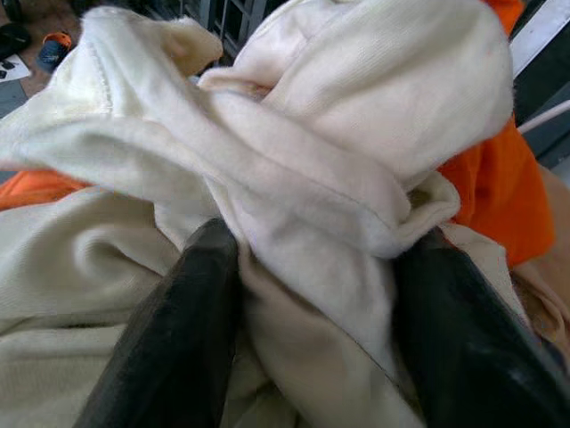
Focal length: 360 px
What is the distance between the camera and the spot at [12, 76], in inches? 38.2 inches
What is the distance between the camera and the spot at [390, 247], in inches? 2.7 inches
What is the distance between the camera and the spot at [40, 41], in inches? 41.5 inches
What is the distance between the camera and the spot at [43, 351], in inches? 3.0 inches
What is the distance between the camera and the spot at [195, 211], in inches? 3.4 inches
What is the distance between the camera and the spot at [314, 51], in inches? 3.0 inches
